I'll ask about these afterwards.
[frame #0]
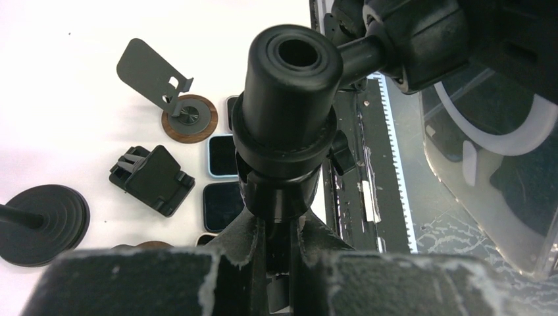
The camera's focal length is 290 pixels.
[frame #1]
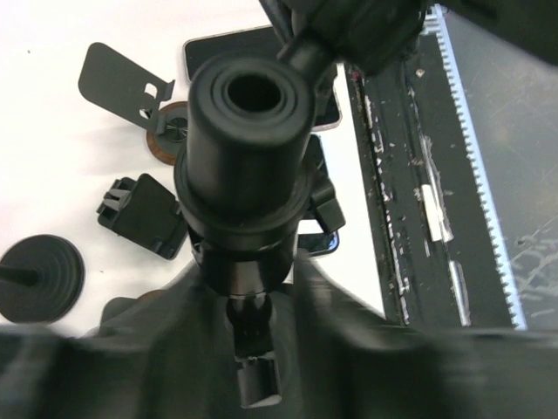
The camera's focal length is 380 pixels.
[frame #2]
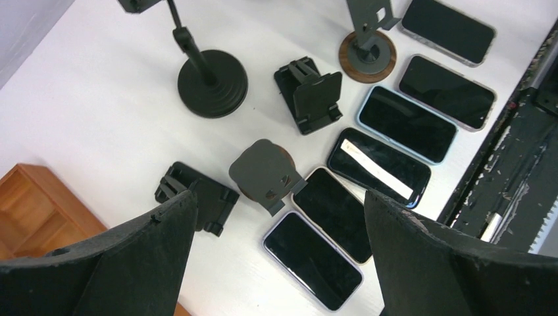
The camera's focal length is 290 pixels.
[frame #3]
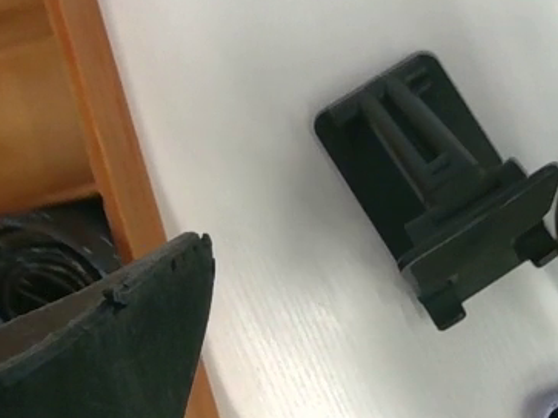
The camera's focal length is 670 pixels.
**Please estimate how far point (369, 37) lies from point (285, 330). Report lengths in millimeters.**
149 mm

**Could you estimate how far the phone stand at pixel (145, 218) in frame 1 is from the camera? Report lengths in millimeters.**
401 mm

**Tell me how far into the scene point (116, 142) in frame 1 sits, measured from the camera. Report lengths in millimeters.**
500 mm

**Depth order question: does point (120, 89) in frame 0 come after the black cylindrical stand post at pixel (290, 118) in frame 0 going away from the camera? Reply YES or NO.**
YES

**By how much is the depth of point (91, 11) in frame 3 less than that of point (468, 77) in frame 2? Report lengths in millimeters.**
126 mm

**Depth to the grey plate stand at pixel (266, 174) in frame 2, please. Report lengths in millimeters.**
372 mm

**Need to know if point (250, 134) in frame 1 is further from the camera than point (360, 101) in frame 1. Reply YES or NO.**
NO

